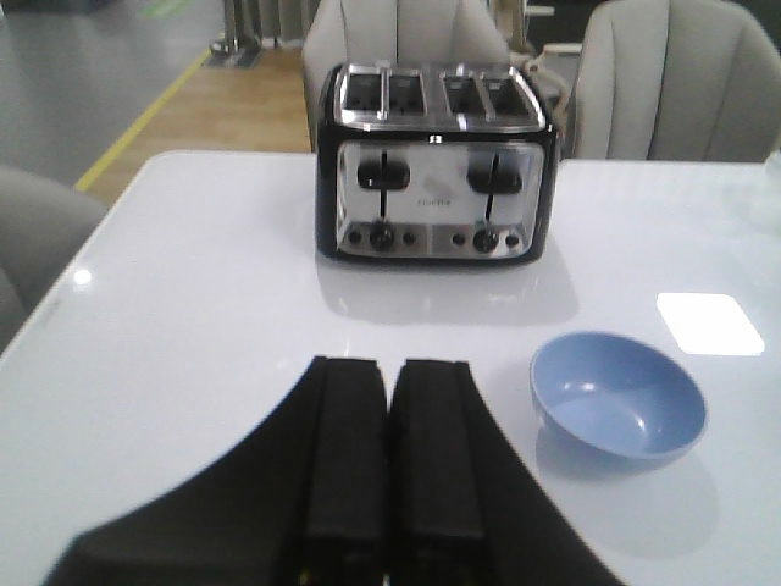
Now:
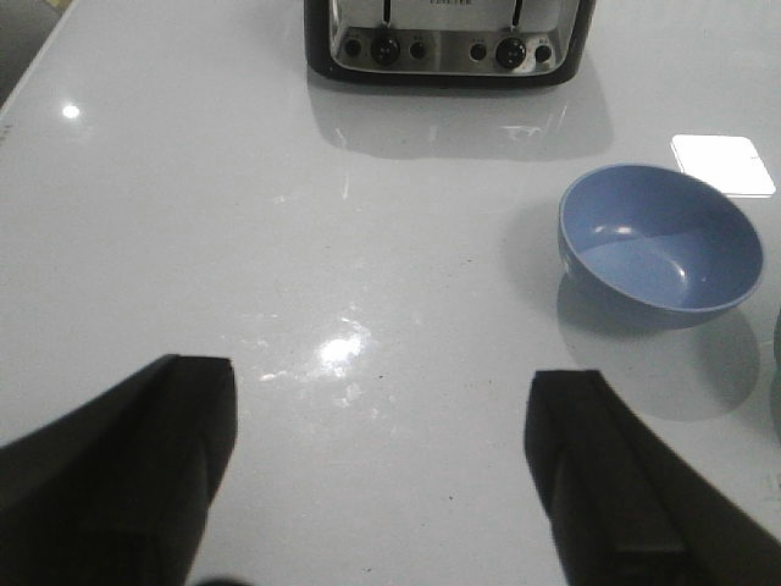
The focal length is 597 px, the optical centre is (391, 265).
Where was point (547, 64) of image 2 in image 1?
[516, 249]
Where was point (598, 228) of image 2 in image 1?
[566, 385]
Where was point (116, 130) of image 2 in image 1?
[152, 304]
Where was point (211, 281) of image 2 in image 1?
[229, 435]
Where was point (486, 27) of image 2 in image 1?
[464, 221]
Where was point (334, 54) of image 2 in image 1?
[340, 242]
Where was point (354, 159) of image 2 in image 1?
[355, 327]
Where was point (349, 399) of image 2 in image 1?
hidden
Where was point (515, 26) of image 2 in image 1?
[488, 220]
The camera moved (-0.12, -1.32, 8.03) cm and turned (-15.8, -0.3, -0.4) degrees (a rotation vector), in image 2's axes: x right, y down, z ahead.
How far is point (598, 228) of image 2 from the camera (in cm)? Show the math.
Match in image 1: (566, 385)
Lens distortion: small
Without the rotation = (566, 385) rotated by (15.8, 0.3, 0.4) degrees = (566, 220)
Parallax in x = 566 − 598 = -32 px
Pixels from centre = 566 − 391 = 175 px
Depth = (focal length × move right − pixels from centre × move ahead) ÷ parallax = (597 × (-0.12) − 175 × 8.03) ÷ (-32) = (-71.64 − 1405.25) ÷ (-32) = -1476.89 ÷ (-32) = 46.2 cm
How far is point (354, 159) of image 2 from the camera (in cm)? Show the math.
Match in image 1: (355, 327)
Lens distortion: small
Without the rotation = (355, 327) rotated by (15.8, 0.3, 0.4) degrees = (358, 161)
Parallax in x = 358 − 354 = 4 px, too small to triangulate
Estimated depth ≈ 53.0 cm
